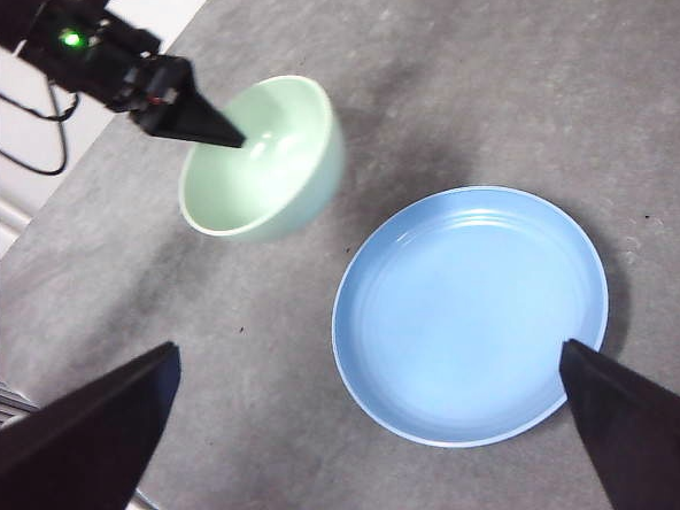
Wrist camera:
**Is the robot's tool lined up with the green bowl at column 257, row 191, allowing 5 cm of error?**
nope

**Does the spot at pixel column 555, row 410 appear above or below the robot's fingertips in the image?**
In the image, the spot at pixel column 555, row 410 is below the robot's fingertips.

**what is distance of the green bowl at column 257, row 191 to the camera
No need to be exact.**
The camera is 43 cm from the green bowl at column 257, row 191.

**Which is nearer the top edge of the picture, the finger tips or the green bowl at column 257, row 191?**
The green bowl at column 257, row 191 is closer to the top edge than the finger tips.

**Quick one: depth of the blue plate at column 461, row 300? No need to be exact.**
39 cm.

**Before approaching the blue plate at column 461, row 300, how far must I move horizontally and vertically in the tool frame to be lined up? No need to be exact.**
In the end effector's frame, pointing the fingers straight at the blue plate at column 461, row 300 calls for a shift of 7 cm right and 12 cm down.

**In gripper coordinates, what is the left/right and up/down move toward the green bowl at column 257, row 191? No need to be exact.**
Aligning the claw with the green bowl at column 257, row 191 in the gripper frame takes 9 cm left and 5 cm down.

